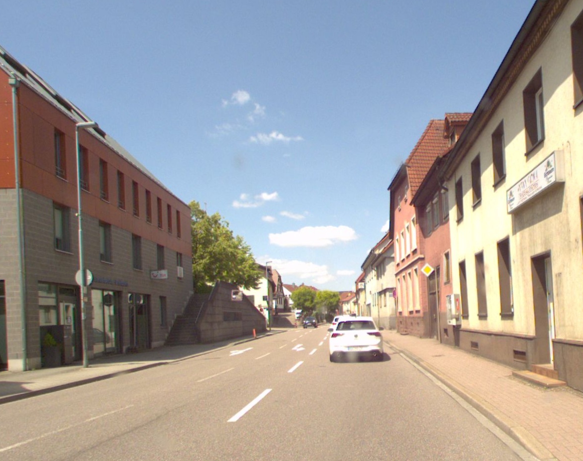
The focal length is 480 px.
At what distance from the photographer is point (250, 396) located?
916cm

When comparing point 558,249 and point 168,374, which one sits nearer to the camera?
point 558,249

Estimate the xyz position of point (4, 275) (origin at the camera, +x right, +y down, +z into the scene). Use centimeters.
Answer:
(-912, 161, 1786)

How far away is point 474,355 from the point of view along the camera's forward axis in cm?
1276

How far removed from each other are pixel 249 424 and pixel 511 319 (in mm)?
6327

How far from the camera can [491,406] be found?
6.42 m

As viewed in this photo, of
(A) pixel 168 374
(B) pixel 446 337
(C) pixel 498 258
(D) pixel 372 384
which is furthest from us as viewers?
(B) pixel 446 337

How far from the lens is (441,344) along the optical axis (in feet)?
59.7

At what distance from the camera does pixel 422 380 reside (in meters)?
9.99

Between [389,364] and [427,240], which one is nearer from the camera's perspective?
[389,364]

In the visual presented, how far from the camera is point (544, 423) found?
5.16m

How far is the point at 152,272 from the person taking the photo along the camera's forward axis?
28452mm

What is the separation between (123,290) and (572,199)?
21985mm

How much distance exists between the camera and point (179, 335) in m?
30.4

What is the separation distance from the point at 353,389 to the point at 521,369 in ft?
11.8

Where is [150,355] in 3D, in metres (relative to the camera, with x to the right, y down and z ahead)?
(-6.32, 5.85, 23.47)

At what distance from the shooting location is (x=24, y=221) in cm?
1821

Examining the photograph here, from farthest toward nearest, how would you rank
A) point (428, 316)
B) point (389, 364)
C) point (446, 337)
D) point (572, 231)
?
point (428, 316) → point (446, 337) → point (389, 364) → point (572, 231)

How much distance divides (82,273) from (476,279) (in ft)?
42.9

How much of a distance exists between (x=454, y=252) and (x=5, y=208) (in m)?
15.0

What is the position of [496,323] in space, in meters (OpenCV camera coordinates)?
(5.02, 2.18, 10.89)

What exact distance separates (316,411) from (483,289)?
24.7 feet

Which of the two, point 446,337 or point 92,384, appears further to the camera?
point 446,337
